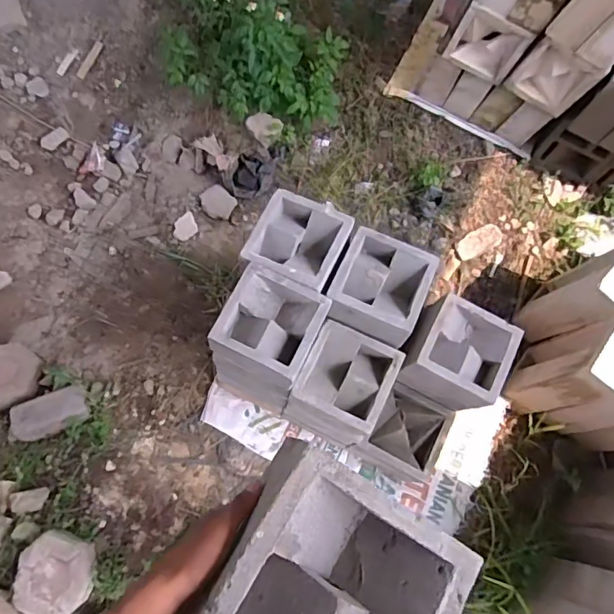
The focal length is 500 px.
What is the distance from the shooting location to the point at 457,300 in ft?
3.892

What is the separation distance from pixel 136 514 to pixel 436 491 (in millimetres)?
847

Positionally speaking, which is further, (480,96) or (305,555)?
(480,96)

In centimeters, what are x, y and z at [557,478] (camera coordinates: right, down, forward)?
(69.3, 47.9, 142.0)

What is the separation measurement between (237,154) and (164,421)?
93.4 centimetres

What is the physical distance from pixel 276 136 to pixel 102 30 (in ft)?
3.044

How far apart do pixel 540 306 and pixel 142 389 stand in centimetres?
120.2

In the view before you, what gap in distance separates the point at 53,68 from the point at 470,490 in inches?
86.08

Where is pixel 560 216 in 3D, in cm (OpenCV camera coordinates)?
(84.3, -30.2, 174.3)

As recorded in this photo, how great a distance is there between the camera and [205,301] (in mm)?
1563

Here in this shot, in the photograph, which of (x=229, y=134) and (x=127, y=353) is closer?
(x=127, y=353)

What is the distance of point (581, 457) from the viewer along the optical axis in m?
1.474

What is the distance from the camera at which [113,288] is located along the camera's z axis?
1628mm

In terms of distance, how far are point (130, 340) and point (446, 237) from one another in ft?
3.532

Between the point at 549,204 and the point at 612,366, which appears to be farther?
the point at 549,204

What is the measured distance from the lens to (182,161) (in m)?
1.781

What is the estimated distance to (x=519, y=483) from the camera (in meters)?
1.406

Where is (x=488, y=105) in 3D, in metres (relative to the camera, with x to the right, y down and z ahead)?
(0.593, -0.661, 1.707)

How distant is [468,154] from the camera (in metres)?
1.772

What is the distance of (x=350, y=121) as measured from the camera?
1778 millimetres

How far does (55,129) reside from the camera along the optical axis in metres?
1.889

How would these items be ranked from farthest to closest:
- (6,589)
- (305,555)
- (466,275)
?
(466,275)
(6,589)
(305,555)

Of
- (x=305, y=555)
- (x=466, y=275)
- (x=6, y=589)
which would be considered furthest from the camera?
(x=466, y=275)
